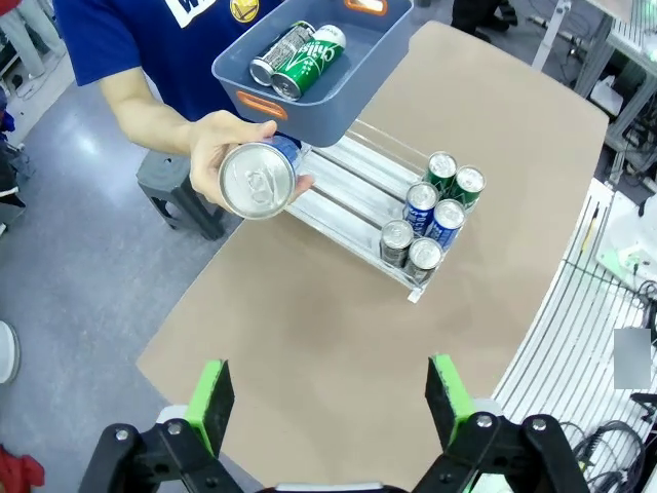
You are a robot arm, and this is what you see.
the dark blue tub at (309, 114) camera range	409 mm
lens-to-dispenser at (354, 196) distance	743 mm
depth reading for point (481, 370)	615 mm
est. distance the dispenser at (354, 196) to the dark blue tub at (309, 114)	346 mm
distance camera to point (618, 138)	1522 mm
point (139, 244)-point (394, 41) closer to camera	point (394, 41)
